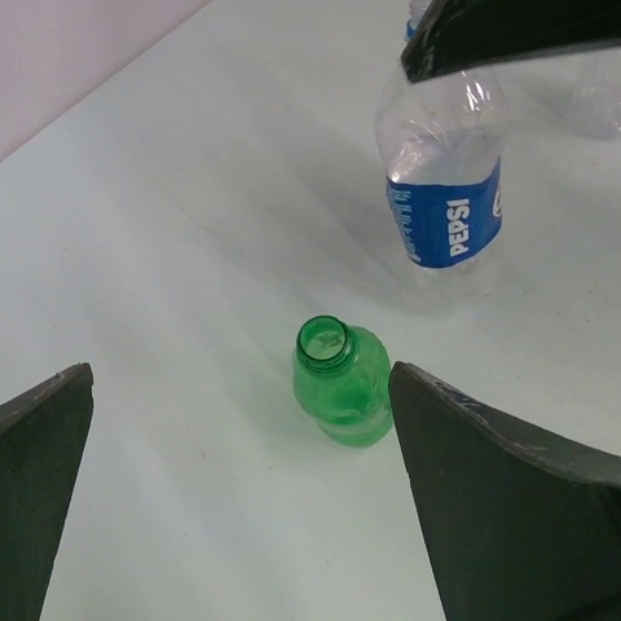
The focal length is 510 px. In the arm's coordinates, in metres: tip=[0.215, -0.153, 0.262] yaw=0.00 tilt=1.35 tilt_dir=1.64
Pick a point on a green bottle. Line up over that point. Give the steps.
Green bottle: at (342, 362)
Where the gripper would land: (354, 485)
Gap right in the picture ≈ 0.016 m, after correcting for the viewing angle (in raw pixels, the point is left of the landing spot)
Gap up in the picture ≈ 0.041 m
Picture right, in the arm's axes = (cos(yaw), sin(yaw)) = (cos(0.00), sin(0.00)) = (1.000, 0.000)
Picture up, in the arm's axes = (-sin(yaw), cos(yaw)) = (0.000, 1.000)
Move = gap right × picture right + gap up × picture up = 0.016 × (1.000, 0.000) + 0.041 × (0.000, 1.000) = (0.016, 0.041) m
New position = tip + move = (0.215, -0.153) + (0.016, 0.041) = (0.231, -0.112) m
Length of the move = √(0.016² + 0.041²) = 0.044 m
Lined up to begin with (within 0.02 m)? 0.044 ≥ 0.02, so no
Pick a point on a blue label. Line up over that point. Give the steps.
Blue label: at (448, 223)
Where the gripper would land: (354, 485)
Gap right in the picture ≈ 0.082 m
Gap up in the picture ≈ 0.123 m
Picture right, in the arm's axes = (cos(yaw), sin(yaw)) = (cos(0.00), sin(0.00)) = (1.000, 0.000)
Picture up, in the arm's axes = (-sin(yaw), cos(yaw)) = (0.000, 1.000)
Move = gap right × picture right + gap up × picture up = 0.082 × (1.000, 0.000) + 0.123 × (0.000, 1.000) = (0.082, 0.123) m
New position = tip + move = (0.215, -0.153) + (0.082, 0.123) = (0.297, -0.030) m
Length of the move = √(0.082² + 0.123²) = 0.148 m
Lined up to begin with (within 0.02 m)? 0.148 ≥ 0.02, so no
